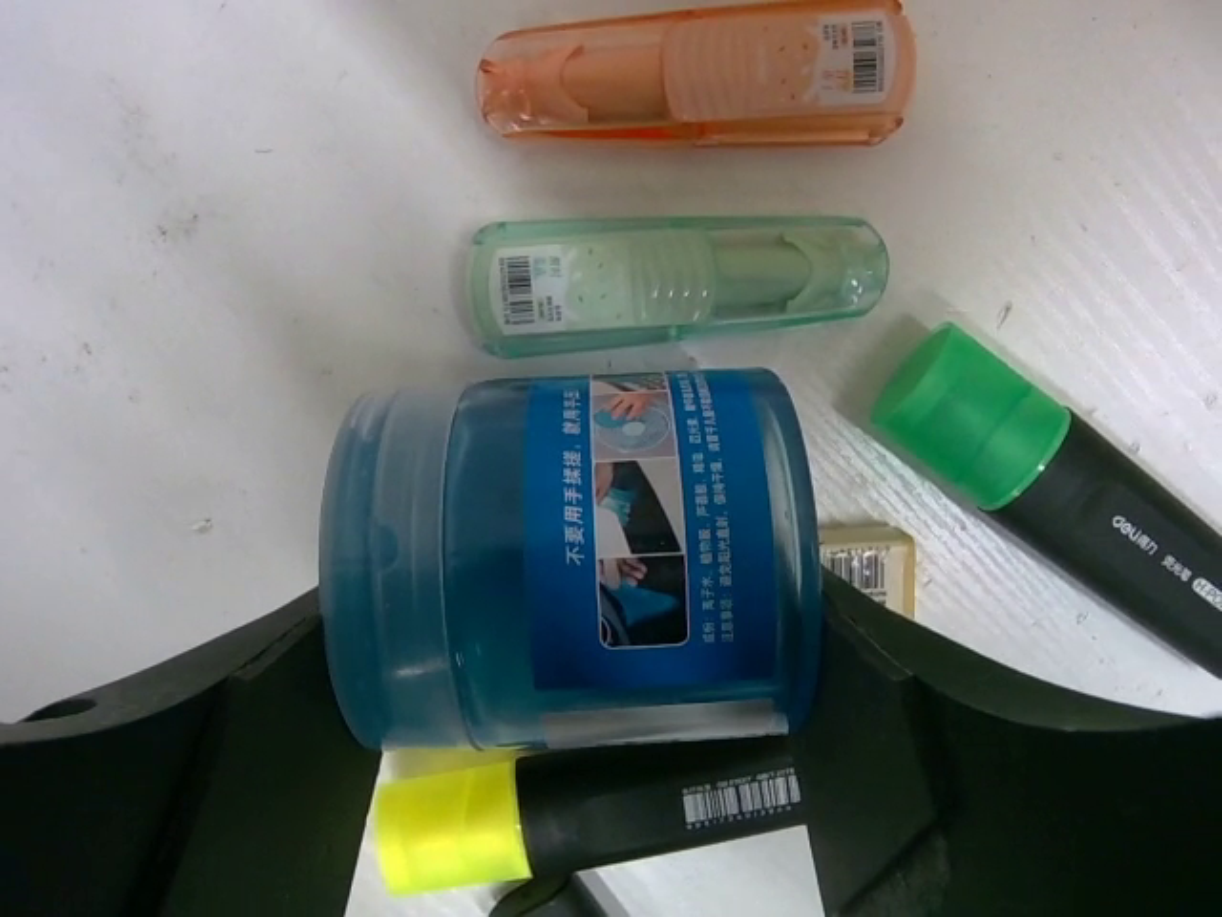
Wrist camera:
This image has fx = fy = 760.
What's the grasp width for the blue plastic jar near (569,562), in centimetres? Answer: I'd put it at 6.6 cm.
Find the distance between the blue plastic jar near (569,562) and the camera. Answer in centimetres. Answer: The camera is 9.8 cm from the blue plastic jar near (569,562).
